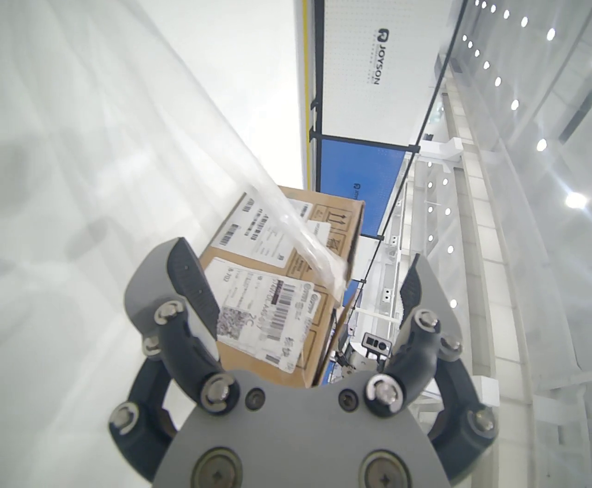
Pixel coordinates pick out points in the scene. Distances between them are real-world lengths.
The spot at (183, 300) lies at a distance from the spot at (249, 342) of about 0.128 m.
Between the spot at (249, 342) and the spot at (487, 58), the lens is nearest to the spot at (249, 342).
Relative to the camera, the spot at (183, 300) sits at a depth of 0.078 m.
The range from the camera to the spot at (138, 339) is 0.195 m.
From the lens, the spot at (117, 384) is about 0.186 m away.
The distance separating the spot at (117, 384) and the spot at (138, 339) is roughly 0.042 m.
